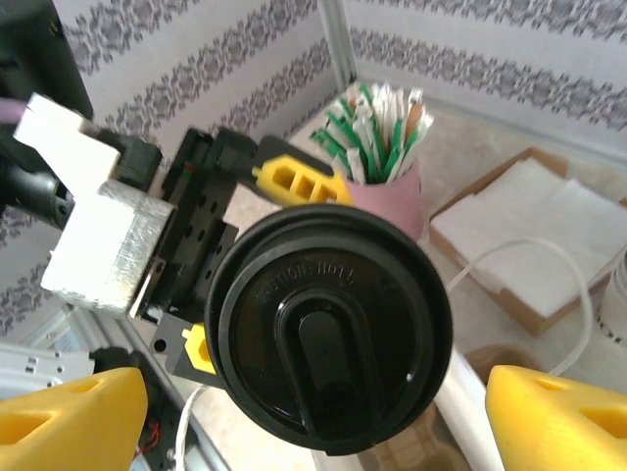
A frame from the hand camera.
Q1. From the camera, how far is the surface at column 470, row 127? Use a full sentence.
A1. The surface at column 470, row 127 appears at a camera distance of 0.729 meters.

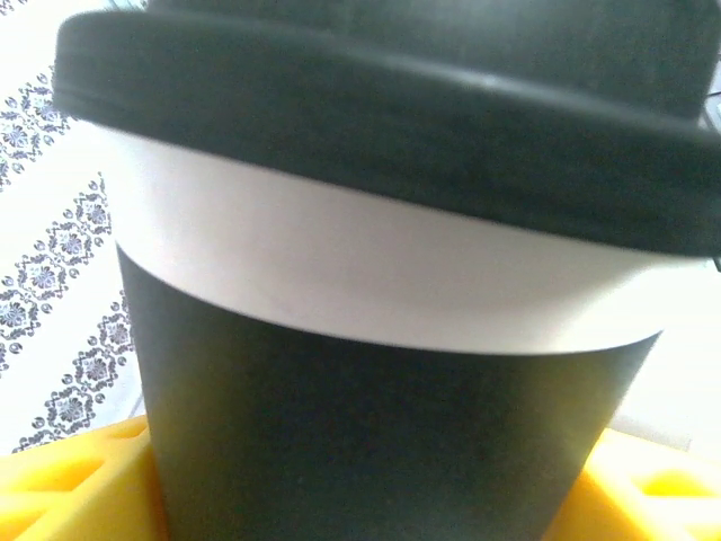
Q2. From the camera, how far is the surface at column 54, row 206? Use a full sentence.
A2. The surface at column 54, row 206 appears at a camera distance of 0.583 meters.

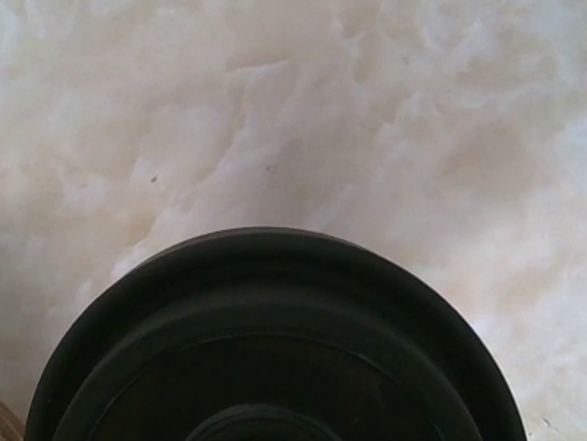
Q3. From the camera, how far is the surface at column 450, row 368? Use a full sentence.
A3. The surface at column 450, row 368 appears at a camera distance of 0.102 meters.

